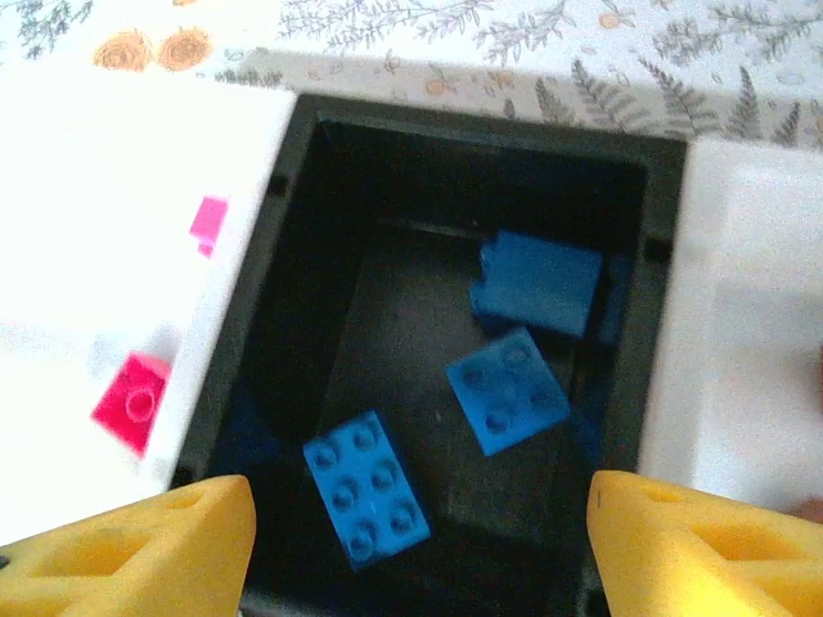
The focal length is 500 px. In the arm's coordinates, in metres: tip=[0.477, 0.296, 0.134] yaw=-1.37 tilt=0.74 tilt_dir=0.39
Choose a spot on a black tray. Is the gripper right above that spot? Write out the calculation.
Black tray: at (278, 275)
Spot straight below the gripper: (466, 476)
Offset right in the picture: about -0.050 m
Offset up in the picture: about 0.063 m
Picture right, in the arm's axes = (cos(yaw), sin(yaw)) = (cos(-1.37), sin(-1.37)) = (0.199, -0.980)
Picture up, in the arm's axes = (-sin(yaw), cos(yaw)) = (0.980, 0.199)
Move = offset right * picture right + offset up * picture up = -0.050 * (0.199, -0.980) + 0.063 * (0.980, 0.199) = (0.052, 0.062) m
New position = tip + move = (0.477, 0.296) + (0.052, 0.062) = (0.529, 0.358) m
Distance to move = sqrt(0.052^2 + 0.062^2) = 0.081 m
Lined up (within 0.02 m)? 0.081 >= 0.02, so no
